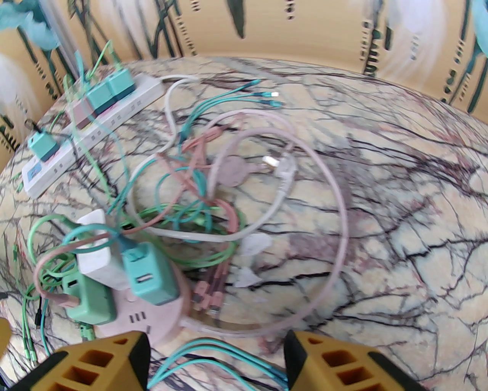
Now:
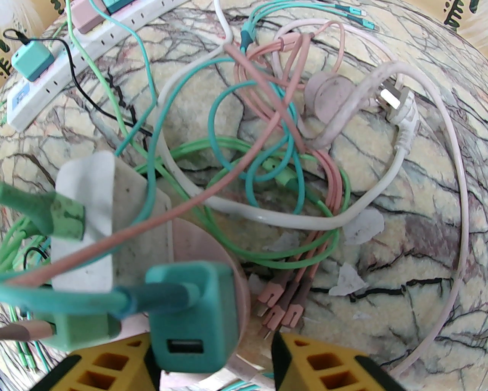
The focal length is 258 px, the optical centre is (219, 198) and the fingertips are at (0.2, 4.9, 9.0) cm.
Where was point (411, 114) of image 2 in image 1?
[288, 167]
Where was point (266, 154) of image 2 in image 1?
[188, 208]
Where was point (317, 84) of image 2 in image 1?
[218, 163]
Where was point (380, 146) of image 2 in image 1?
[268, 193]
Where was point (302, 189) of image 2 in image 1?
[209, 224]
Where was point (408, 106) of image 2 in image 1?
[284, 163]
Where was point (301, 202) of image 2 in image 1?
[208, 231]
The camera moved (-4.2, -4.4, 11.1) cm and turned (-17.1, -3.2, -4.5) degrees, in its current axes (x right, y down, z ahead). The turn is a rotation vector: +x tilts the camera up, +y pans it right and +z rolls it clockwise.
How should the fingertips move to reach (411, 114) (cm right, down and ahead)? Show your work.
In image 1: (288, 167)
Lens distortion: too large to triangulate
Estimated depth: about 13.0 cm
Right of the camera: about 13.3 cm
Down from the camera: about -5.8 cm
From the fingertips = (right, down, depth) - fingertips = (13.3, -5.8, 13.0) - (0.2, 4.9, 9.0) = (13.1, -10.7, 4.0) cm
If I closed now, would that point be between the fingertips? no
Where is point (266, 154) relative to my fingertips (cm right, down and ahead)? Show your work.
In image 1: (188, 208)
Lens distortion: small
Corrected for the turn = (188, 208) rotated by (17.1, 3.2, 4.5) degrees = (204, 128)
Disparity in x = 204 - 266 = -62 px
Pixels from centre = 204 - 219 = -15 px
Depth = (focal length * move right - pixels from centre * move ahead) / disparity = (258 * (-4.2) - (-15) * 11.1) / (-62) = (-1083.6 - (-166.5)) / (-62) = -917.1 / (-62) = 14.8 cm
Right of the camera = (x - centre x) * depth / focal length = (266 - 219) * 14.8 / 258 = 2.7 cm
Down from the camera = (y - centre y) * depth / focal length = (154 - 198) * 14.8 / 258 = -2.5 cm
From the fingertips = (right, down, depth) - fingertips = (2.7, -2.5, 14.8) - (0.2, 4.9, 9.0) = (2.5, -7.4, 5.8) cm
If I closed now, would that point be between the fingertips? no
